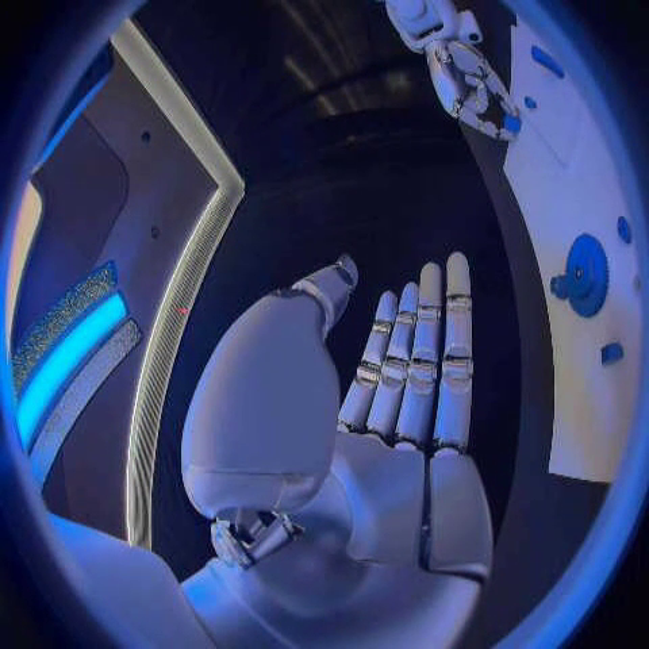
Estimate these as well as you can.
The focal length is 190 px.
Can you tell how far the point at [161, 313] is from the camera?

1109 mm

